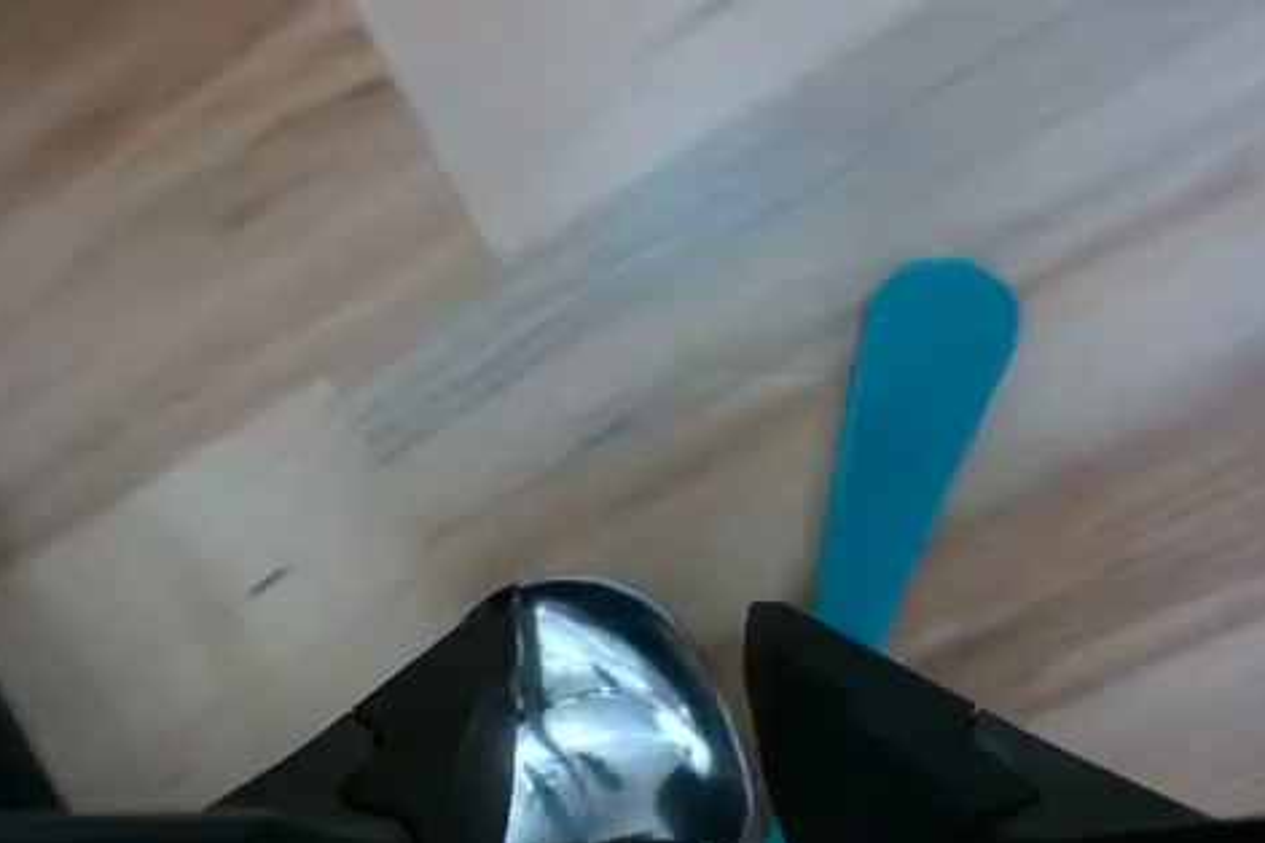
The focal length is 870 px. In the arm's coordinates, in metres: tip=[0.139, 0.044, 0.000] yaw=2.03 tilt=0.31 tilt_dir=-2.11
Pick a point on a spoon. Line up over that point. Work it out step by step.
Spoon: at (605, 747)
Where the gripper would land: (637, 633)
Offset right in the image ≈ -0.004 m
Offset up in the image ≈ -0.015 m
Image right, in the arm's axes = (cos(yaw), sin(yaw)) = (cos(2.03), sin(2.03)) = (-0.443, 0.896)
Image up, in the arm's axes = (-sin(yaw), cos(yaw)) = (-0.896, -0.443)
Move = offset right × image right + offset up × image up = -0.004 × (-0.443, 0.896) + (-0.015) × (-0.896, -0.443) = (0.015, 0.003) m
Target = tip + move = (0.139, 0.044) + (0.015, 0.003) = (0.154, 0.047) m
Distance to move = √(0.015² + 0.003²) = 0.015 m
Lined up already (within 0.02 m)? 0.015 < 0.02, so yes
